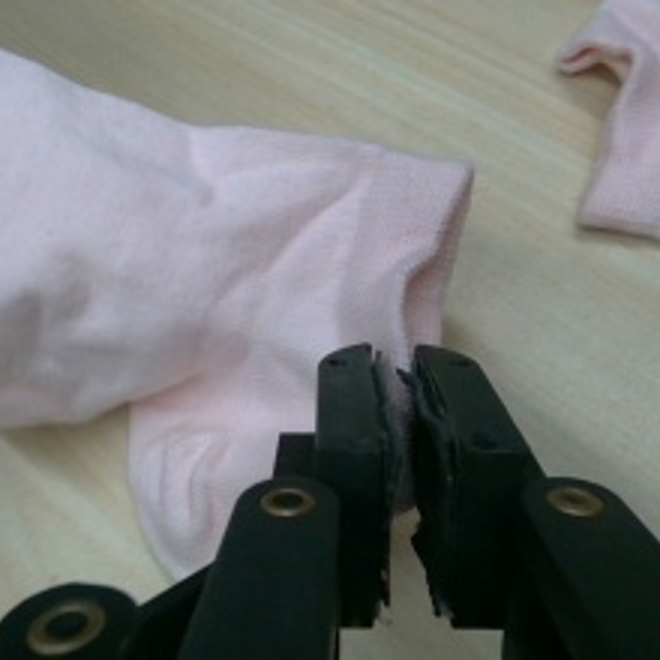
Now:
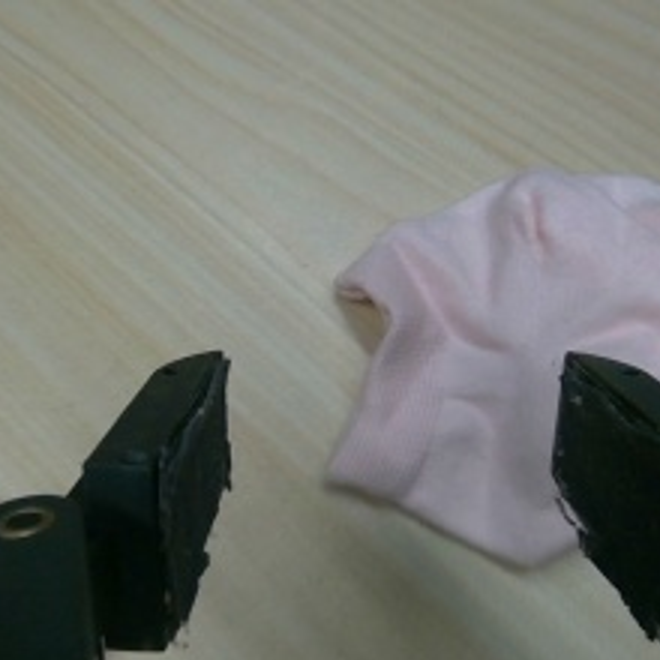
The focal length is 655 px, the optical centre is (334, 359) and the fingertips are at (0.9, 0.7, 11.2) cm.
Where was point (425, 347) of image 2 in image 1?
out of view
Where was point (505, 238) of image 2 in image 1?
out of view
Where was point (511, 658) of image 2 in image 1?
out of view
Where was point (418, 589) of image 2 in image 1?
out of view
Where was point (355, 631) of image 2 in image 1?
[633, 357]
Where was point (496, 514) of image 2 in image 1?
out of view
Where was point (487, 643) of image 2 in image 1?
out of view
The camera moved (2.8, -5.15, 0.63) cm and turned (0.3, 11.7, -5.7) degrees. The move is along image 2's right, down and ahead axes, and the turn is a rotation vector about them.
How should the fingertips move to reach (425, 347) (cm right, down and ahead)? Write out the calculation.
Same point in image 1: out of view, so can't triangulate
Depth by eye ≈ 15.8 cm
Right of the camera = (x - centre x) * depth / focal length = (425 - 334) * 15.8 / 655 = 2.2 cm
Down from the camera = (y - centre y) * depth / focal length = (347 - 359) * 15.8 / 655 = -0.3 cm
Offset = (right, down, depth) - fingertips = (2.2, -0.3, 15.8) - (0.9, 0.7, 11.2) = (1.3, -1.0, 4.6) cm
Between the fingers? no
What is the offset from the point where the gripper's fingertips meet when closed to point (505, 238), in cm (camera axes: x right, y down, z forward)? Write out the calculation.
Same point in image 1: out of view, so can't triangulate
Depth by eye ≈ 17.1 cm
Right of the camera = (x - centre x) * depth / focal length = (505 - 334) * 17.1 / 655 = 4.5 cm
Down from the camera = (y - centre y) * depth / focal length = (238 - 359) * 17.1 / 655 = -3.2 cm
Offset = (right, down, depth) - fingertips = (4.5, -3.2, 17.1) - (0.9, 0.7, 11.2) = (3.6, -3.9, 5.9) cm
Between the fingers? no
